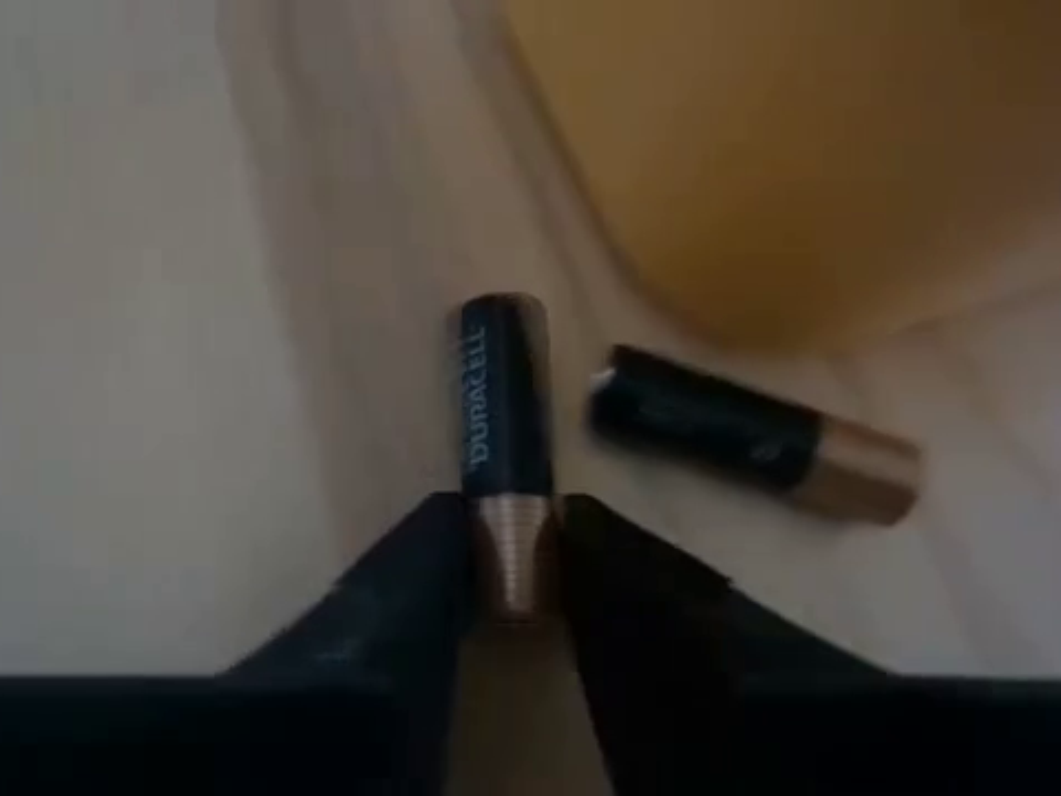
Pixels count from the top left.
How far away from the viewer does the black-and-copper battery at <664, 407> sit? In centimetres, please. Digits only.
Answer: 10
